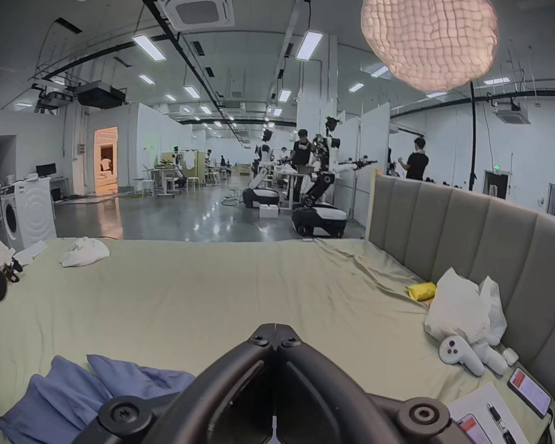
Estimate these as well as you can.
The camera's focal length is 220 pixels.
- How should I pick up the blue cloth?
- Pinch a raised fold and lift it slowly so that it doesn't drag the bedsheet along.
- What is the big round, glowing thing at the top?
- A hanging lamp
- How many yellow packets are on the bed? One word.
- One
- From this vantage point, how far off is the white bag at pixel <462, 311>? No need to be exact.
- As far as I can tell, the white bag at pixel <462, 311> is 0.4 m from the camera.
